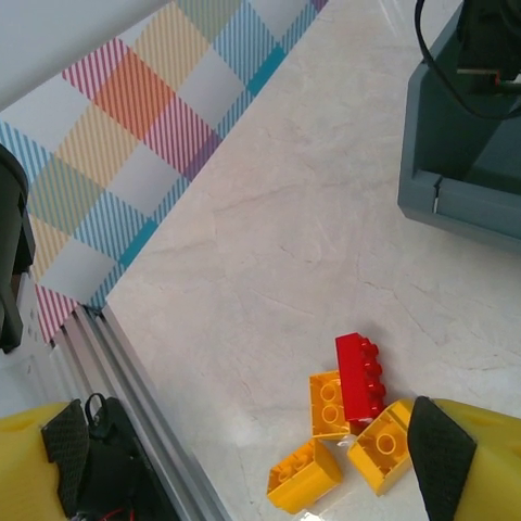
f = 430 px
Question: Turning the camera which way, right or left, would succeed in moving the grey bin near x=478, y=203 toward the centre of the frame?
Answer: Right.

Question: To push the red lego near x=359, y=368 out of the shot without it ever being centred, should the camera turn right or left?
Answer: Left.

Question: If the two vertical halves of the frame changed places, would the red lego near x=359, y=368 be found to the left of the centre line?
Answer: Yes.

